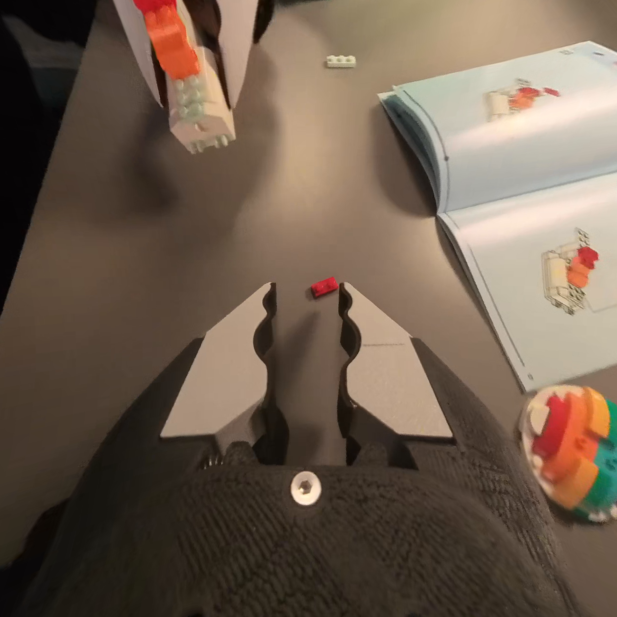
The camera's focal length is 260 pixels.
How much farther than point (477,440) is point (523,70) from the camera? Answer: Roughly 13.5 cm.
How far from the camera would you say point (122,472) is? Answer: It's roughly 5.6 cm from the lens.
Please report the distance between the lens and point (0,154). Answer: 19.2 cm.
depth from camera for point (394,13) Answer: Its depth is about 25.2 cm.
